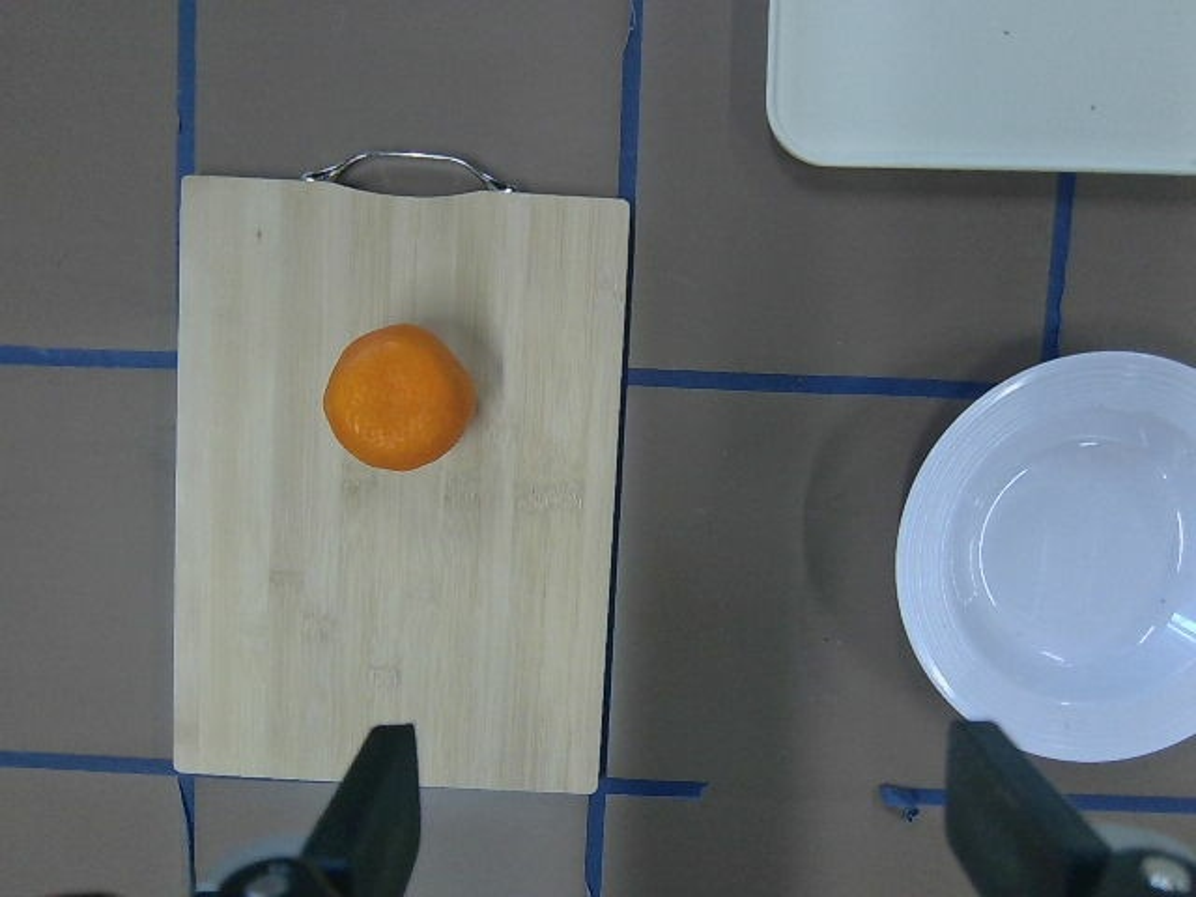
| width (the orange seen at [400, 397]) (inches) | 2.7 |
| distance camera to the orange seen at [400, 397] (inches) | 16.2 |
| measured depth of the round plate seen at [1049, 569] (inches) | 19.2 |
